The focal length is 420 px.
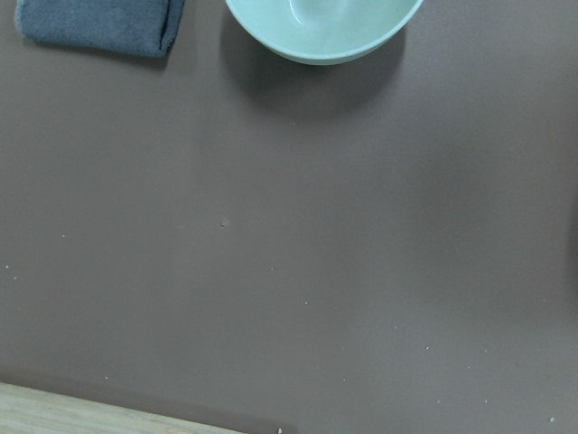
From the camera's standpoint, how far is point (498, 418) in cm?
29.4

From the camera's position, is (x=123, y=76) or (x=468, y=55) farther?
(x=123, y=76)

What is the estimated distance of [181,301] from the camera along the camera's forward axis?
1.047 ft

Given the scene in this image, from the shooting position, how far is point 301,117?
310 millimetres

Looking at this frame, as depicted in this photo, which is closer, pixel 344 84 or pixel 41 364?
pixel 344 84

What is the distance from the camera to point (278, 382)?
1.020 ft

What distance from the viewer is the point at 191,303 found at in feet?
1.045

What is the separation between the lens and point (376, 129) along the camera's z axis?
304mm

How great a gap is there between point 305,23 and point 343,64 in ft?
0.134

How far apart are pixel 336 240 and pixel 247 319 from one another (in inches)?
3.52

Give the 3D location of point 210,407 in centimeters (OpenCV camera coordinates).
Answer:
(-6.0, 14.5, 31.6)

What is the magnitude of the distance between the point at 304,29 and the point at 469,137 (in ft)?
0.466

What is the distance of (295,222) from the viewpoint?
31.0cm

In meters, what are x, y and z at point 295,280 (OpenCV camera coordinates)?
(0.004, 0.048, 0.310)

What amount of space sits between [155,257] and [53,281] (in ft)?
0.285

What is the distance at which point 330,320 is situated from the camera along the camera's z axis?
307 millimetres

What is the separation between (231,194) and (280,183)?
0.038 metres

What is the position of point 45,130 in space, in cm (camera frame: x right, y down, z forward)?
(-19.5, -6.8, 33.2)

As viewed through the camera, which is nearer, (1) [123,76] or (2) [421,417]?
(2) [421,417]

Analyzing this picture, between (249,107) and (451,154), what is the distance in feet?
0.495

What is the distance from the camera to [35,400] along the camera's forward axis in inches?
12.38
